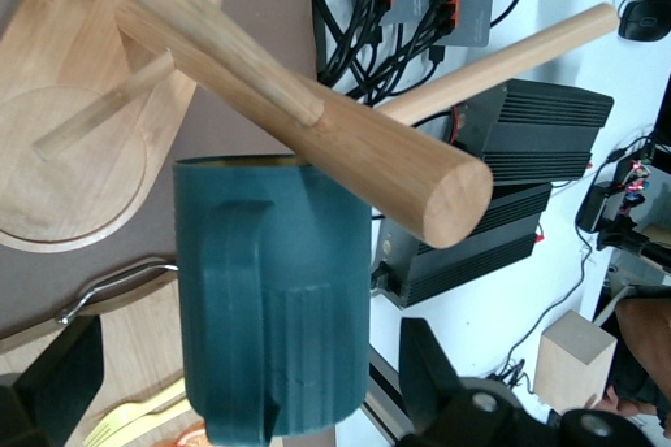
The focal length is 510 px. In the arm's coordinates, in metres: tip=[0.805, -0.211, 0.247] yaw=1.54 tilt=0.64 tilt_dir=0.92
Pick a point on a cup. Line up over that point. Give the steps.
Cup: at (273, 238)
Where the gripper would land: (250, 346)
Gap right in the image ≈ 0.012 m
Gap up in the image ≈ 0.036 m
Image right, in the arm's axes = (cos(yaw), sin(yaw)) = (cos(1.54), sin(1.54)) = (0.031, 1.000)
Image up, in the arm's axes = (-sin(yaw), cos(yaw)) = (-1.000, 0.031)
Move = gap right × image right + gap up × image up = 0.012 × (0.031, 1.000) + 0.036 × (-1.000, 0.031) = (-0.036, 0.013) m
Target = tip + move = (0.805, -0.211) + (-0.036, 0.013) = (0.769, -0.198) m
Distance to move = √((-0.036)² + 0.013²) = 0.038 m
Lined up to begin with (within 0.02 m)? 0.038 ≥ 0.02, so no
